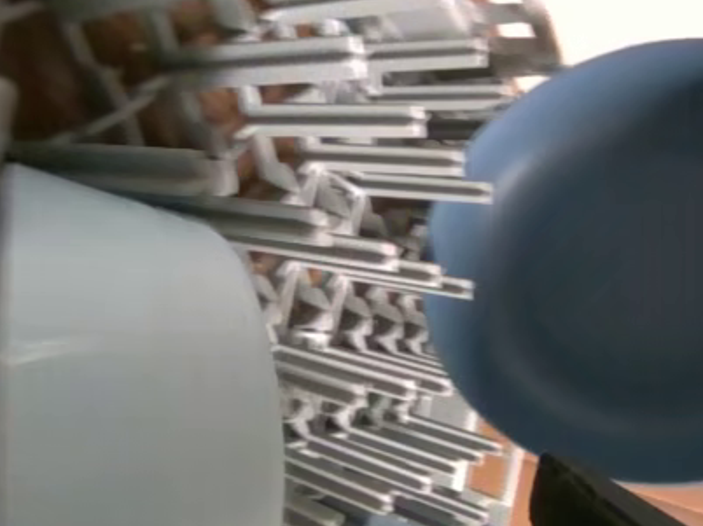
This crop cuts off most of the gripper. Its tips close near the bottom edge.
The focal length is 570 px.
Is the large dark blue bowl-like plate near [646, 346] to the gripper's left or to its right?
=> Right
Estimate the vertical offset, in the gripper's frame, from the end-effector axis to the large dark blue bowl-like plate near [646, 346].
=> Down by 2.7 inches
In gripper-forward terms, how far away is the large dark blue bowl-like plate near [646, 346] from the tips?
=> 6.8 inches
